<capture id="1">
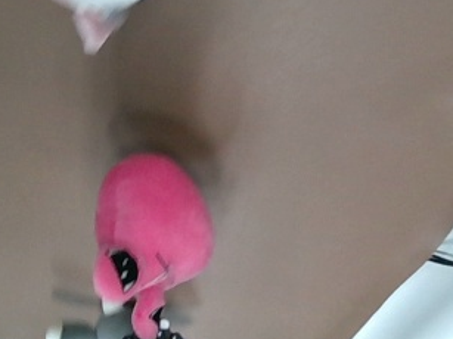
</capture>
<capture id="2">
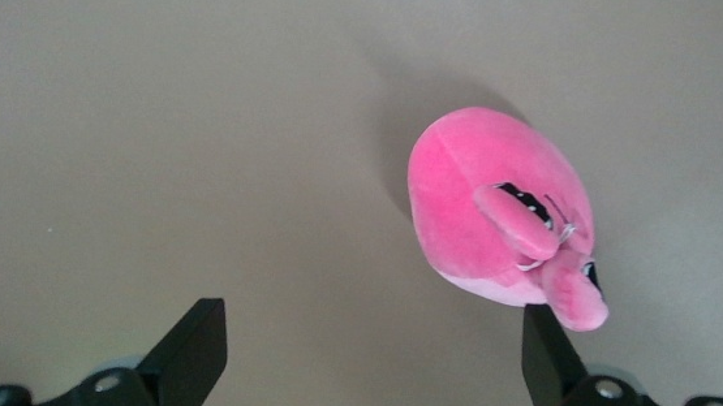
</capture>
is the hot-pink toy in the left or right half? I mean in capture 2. right
